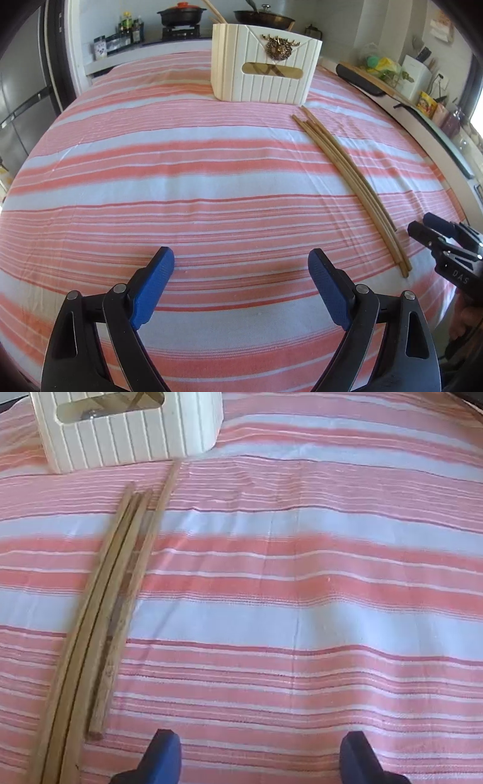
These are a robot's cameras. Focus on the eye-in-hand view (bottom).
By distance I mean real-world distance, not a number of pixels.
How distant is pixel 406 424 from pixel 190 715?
0.381 m

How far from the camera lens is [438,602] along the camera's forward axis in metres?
0.173

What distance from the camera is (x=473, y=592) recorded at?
17.7 cm

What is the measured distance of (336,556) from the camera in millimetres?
202

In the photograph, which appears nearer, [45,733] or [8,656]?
[45,733]

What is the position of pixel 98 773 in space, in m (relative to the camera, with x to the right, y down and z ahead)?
(-0.052, 0.065, 0.120)

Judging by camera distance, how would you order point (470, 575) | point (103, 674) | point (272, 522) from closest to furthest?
point (103, 674) < point (470, 575) < point (272, 522)

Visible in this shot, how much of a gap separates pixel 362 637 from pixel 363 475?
0.161 meters

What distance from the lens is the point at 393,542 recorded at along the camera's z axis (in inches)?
8.26

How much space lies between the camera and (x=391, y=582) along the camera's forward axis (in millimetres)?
185

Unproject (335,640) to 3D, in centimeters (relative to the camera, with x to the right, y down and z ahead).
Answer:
(4.0, 2.2, 15.9)

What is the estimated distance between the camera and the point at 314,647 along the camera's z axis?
0.158 m

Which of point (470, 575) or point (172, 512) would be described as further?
point (172, 512)

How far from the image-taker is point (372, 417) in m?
0.378

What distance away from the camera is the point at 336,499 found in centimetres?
24.6

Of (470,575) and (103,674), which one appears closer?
(103,674)

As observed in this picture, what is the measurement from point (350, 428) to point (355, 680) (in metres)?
0.290

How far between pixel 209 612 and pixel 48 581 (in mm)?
101

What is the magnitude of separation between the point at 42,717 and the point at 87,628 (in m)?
0.049

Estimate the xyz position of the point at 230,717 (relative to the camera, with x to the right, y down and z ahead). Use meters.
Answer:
(-0.004, 0.047, 0.136)

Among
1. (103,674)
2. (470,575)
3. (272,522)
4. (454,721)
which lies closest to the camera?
(454,721)

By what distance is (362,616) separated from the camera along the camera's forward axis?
0.168m

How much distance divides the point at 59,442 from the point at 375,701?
1.043 feet
